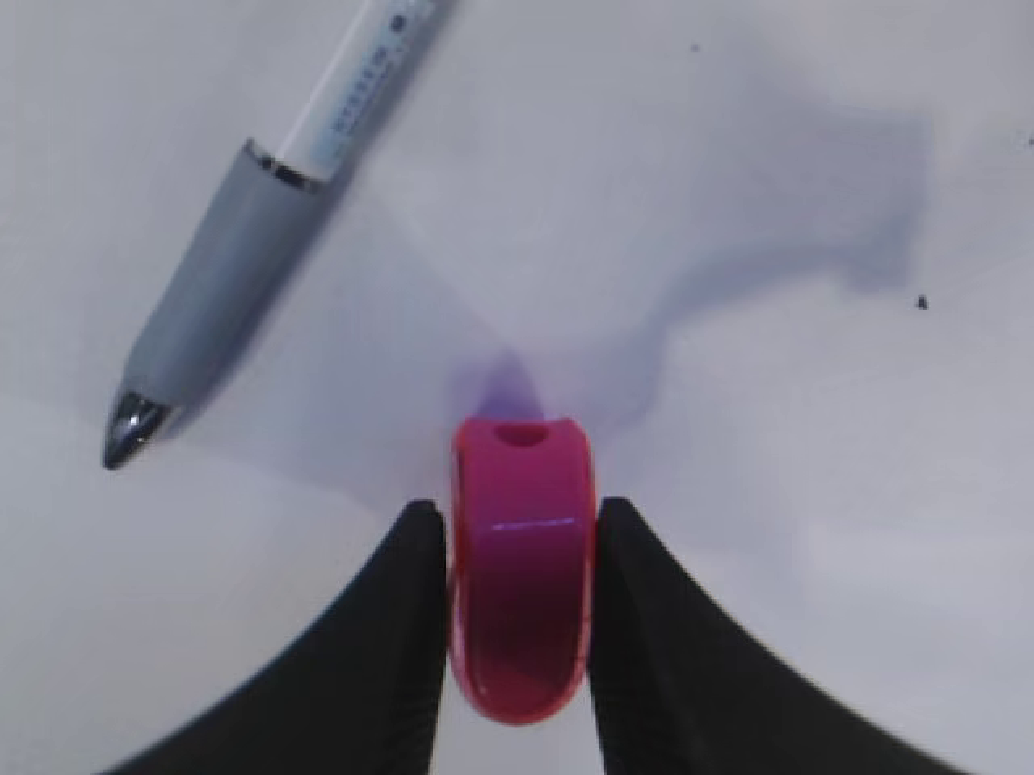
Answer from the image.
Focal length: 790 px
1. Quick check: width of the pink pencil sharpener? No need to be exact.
19 mm
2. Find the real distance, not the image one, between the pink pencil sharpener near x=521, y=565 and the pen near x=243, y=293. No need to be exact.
55 mm
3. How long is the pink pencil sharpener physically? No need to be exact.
42 mm
